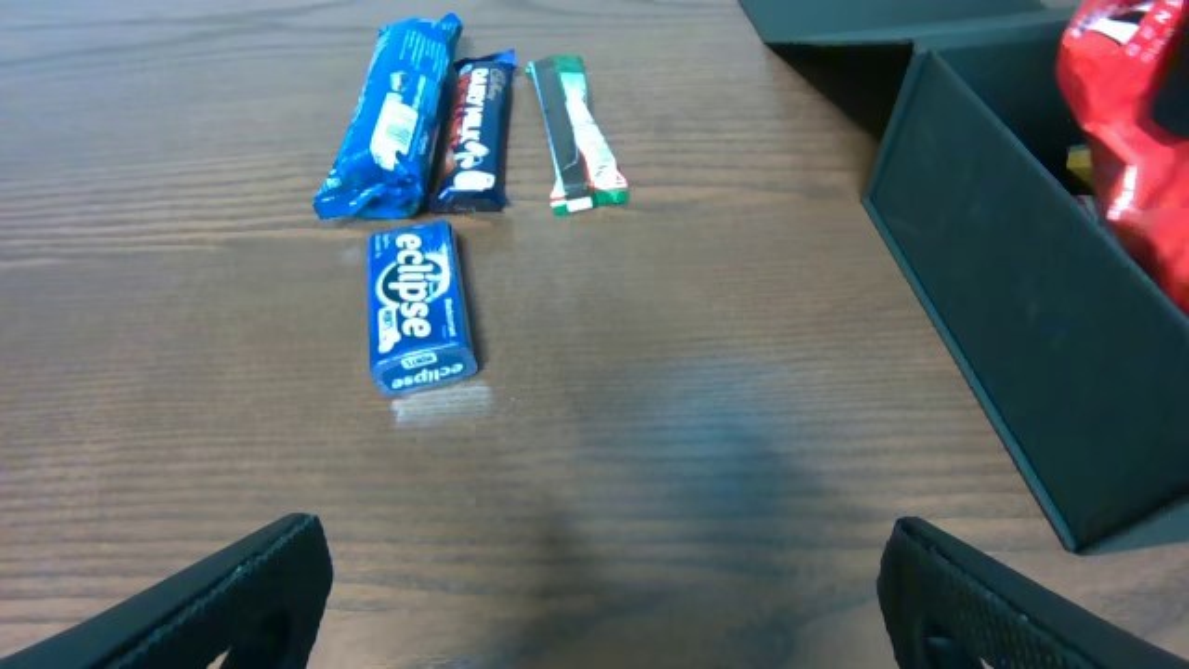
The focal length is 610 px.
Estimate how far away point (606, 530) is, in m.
0.21
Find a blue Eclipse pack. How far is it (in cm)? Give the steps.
Position in the image: (418, 327)
Opposite edges: (369, 315), (463, 300)
Apparent size = √((463 − 369)² + (315 − 300)²) = 95 px
Actual size ≈ 3.8 cm
Distance = focal length × actual size ÷ apparent size = 610 × 3.8 ÷ 95 = 24.4 cm
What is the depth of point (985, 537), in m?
0.20
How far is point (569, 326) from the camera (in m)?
0.27
